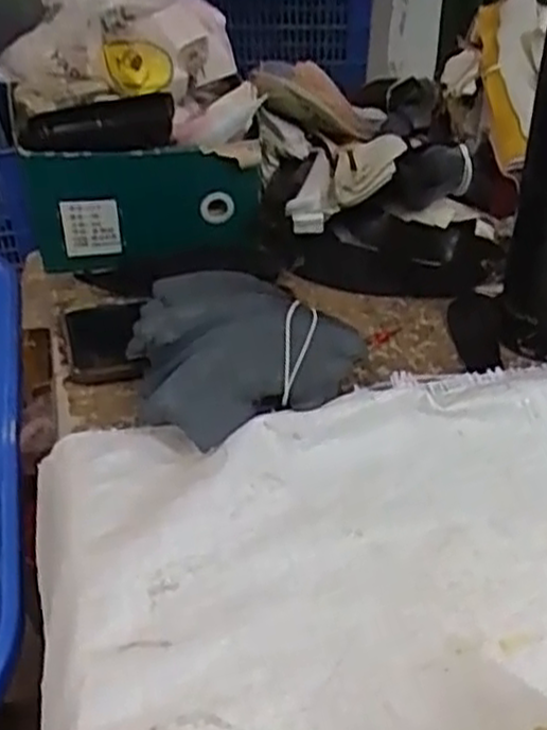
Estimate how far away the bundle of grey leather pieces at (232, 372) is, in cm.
49.3
